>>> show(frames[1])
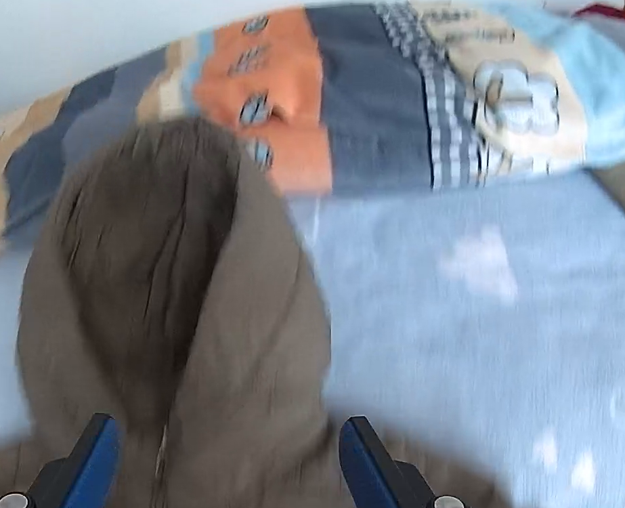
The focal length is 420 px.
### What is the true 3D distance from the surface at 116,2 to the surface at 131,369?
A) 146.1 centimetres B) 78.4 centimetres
B)

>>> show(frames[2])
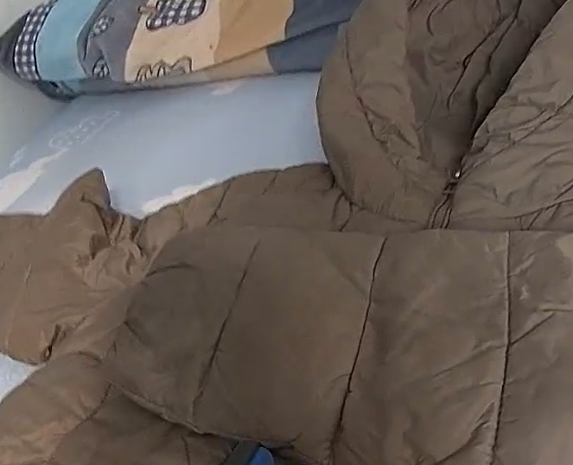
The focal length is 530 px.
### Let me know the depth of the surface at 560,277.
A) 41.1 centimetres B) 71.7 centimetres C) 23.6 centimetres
C)

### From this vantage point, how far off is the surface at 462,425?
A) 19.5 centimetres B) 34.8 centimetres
A)

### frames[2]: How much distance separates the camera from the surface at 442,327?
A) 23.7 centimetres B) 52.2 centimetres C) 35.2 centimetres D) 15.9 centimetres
A)

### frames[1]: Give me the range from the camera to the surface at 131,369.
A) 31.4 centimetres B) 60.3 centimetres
A)

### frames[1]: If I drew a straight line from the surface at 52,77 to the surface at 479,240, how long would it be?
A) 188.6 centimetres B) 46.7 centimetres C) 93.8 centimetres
C)

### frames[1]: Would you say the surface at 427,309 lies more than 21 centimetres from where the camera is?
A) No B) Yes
B)

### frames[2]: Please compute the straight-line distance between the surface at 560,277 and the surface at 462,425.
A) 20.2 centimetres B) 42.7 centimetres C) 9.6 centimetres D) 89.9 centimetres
C)

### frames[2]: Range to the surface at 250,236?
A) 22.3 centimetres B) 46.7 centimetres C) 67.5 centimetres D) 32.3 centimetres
D)

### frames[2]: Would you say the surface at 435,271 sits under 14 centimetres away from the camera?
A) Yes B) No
B)

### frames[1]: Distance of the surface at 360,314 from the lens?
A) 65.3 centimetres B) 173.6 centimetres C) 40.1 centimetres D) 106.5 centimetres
C)

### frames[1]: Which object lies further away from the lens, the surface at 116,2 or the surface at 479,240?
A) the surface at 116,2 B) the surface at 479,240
A)

